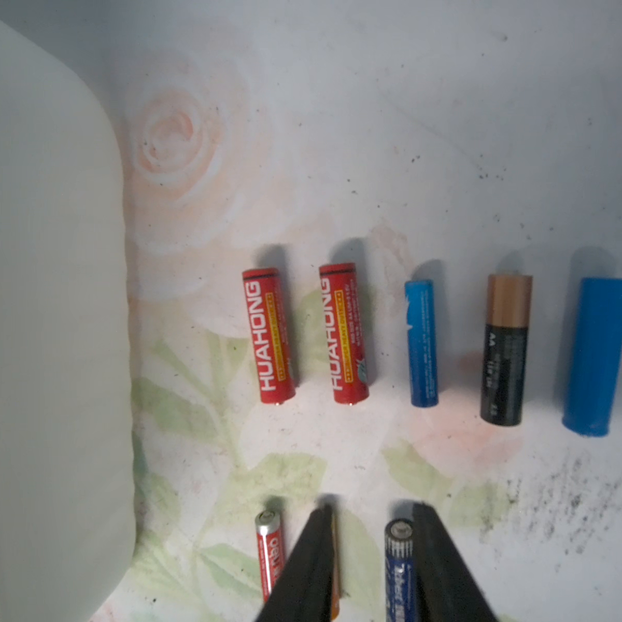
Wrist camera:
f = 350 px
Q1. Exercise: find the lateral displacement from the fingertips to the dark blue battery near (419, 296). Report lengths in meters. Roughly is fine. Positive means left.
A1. -0.02

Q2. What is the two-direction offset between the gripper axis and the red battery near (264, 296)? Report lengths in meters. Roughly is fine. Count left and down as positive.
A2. (0.04, -0.04)

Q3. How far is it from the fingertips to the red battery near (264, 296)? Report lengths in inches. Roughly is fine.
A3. 3

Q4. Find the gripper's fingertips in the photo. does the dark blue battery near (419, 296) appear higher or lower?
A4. higher

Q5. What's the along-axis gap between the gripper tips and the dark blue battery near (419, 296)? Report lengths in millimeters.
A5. 49

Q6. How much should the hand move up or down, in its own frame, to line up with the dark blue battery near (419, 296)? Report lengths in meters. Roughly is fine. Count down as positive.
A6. -0.04

